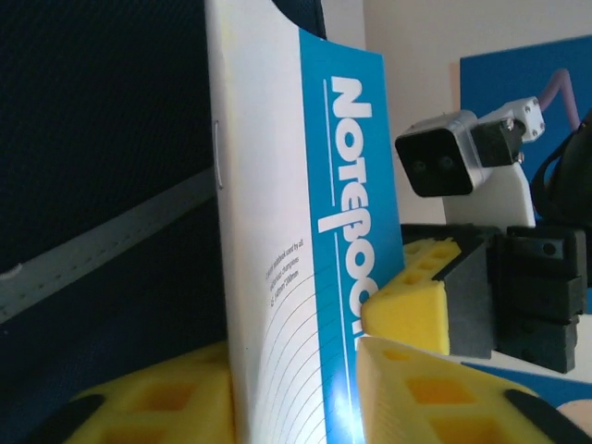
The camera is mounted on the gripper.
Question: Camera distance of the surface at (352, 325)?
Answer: Around 148 millimetres.

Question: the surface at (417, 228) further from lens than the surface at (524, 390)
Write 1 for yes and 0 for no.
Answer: 1

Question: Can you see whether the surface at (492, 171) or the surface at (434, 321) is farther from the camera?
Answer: The surface at (492, 171).

